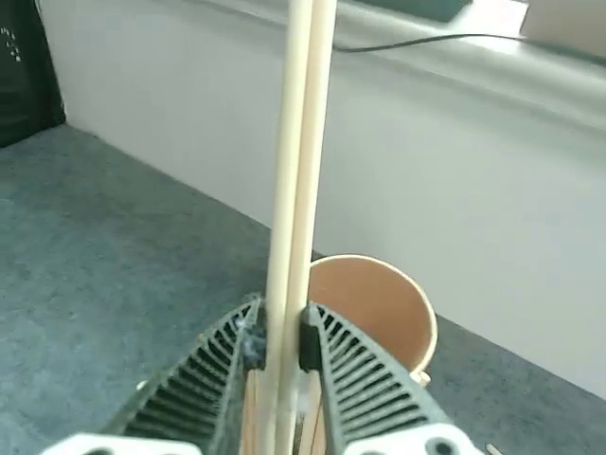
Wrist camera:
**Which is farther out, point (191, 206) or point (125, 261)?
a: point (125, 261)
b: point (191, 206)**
b

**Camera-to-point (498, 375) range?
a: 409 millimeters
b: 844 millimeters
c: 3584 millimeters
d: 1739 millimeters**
a

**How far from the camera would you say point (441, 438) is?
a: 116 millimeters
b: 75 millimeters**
b

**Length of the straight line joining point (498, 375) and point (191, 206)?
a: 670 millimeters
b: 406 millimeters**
b

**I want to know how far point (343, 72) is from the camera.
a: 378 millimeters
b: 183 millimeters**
a

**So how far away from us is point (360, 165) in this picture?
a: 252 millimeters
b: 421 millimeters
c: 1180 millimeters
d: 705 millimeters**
b

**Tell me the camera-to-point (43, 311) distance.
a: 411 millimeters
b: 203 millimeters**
a

